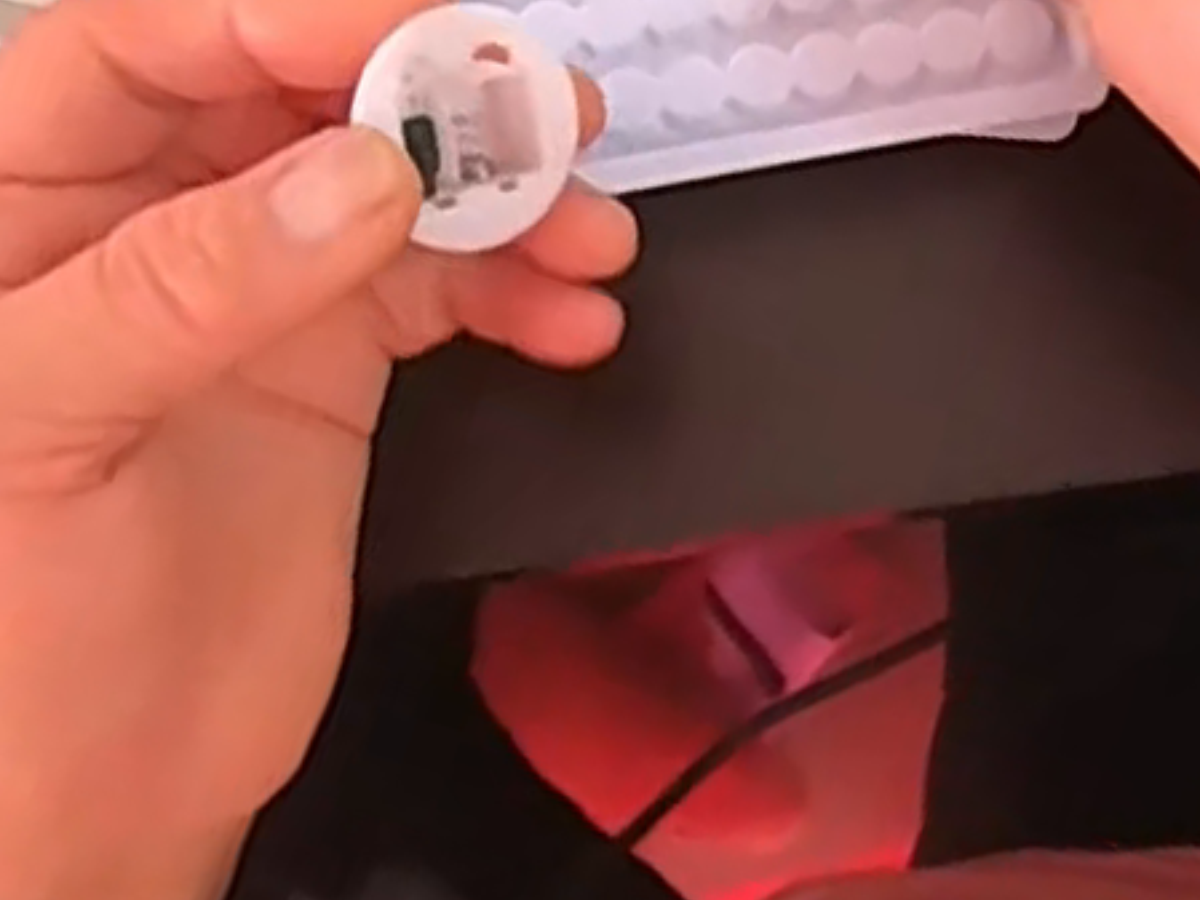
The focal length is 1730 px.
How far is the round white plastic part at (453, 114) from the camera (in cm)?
24.2
